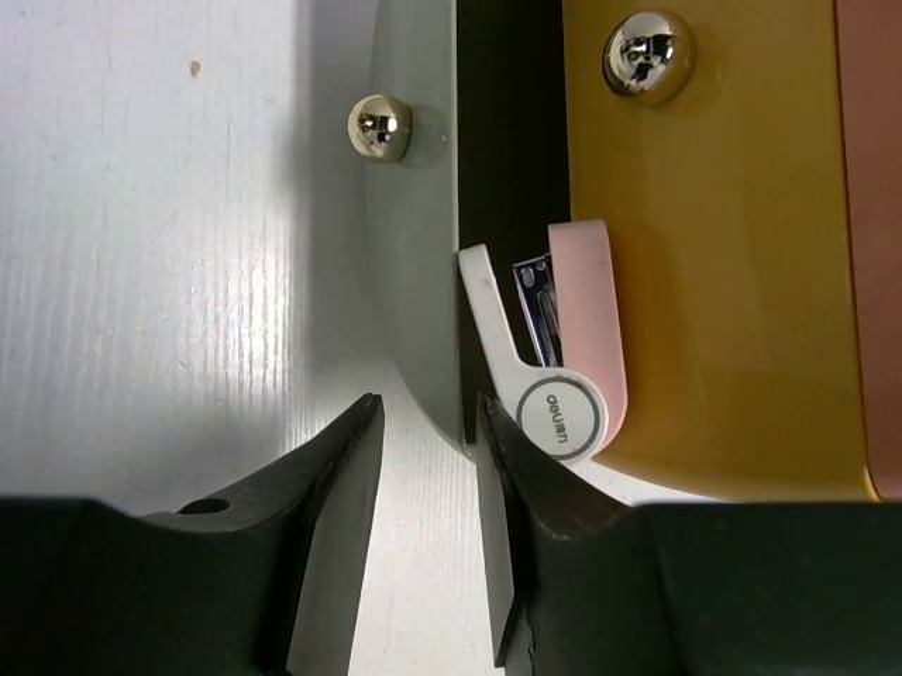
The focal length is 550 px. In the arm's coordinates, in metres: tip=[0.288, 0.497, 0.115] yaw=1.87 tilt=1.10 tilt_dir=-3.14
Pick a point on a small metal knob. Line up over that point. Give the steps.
Small metal knob: pixel (650, 49)
Where the gripper would land: (321, 410)
Offset right in the picture ≈ 0.034 m
Offset up in the picture ≈ 0.087 m
Picture right, in the arm's axes = (cos(yaw), sin(yaw)) = (cos(1.87), sin(1.87)) = (-0.295, 0.956)
Picture up, in the arm's axes = (-sin(yaw), cos(yaw)) = (-0.956, -0.295)
Move = offset right · picture right + offset up · picture up = 0.034 · (-0.295, 0.956) + 0.087 · (-0.956, -0.295) = (-0.093, 0.007) m
Target = tip + move = (0.288, 0.497) + (-0.093, 0.007) = (0.195, 0.504) m
Distance to move = √((-0.093)² + 0.007²) = 0.093 m
Lined up before moving (within 0.02 m)? 0.093 ≥ 0.02, so no
